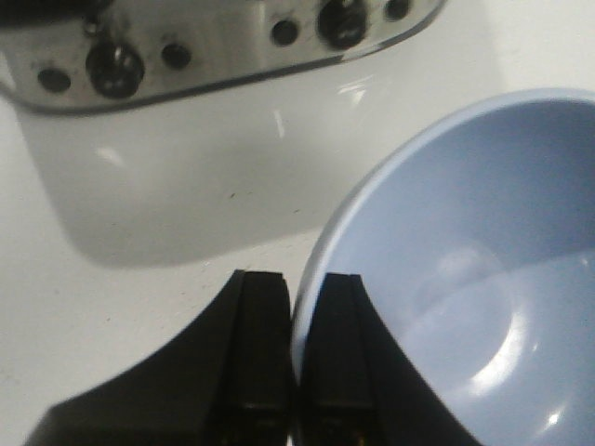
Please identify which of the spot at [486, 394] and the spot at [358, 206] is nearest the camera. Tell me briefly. The spot at [358, 206], by the look of it.
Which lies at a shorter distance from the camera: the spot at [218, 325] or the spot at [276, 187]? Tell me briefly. The closer one is the spot at [218, 325].
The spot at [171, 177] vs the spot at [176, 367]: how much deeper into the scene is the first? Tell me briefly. Roughly 19.8 centimeters farther from the camera.
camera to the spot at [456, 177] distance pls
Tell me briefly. About 13.9 centimeters.
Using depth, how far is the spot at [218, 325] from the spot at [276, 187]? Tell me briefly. Close to 18.8 centimeters.
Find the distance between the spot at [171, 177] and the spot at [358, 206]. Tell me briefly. The distance is about 17.4 centimeters.
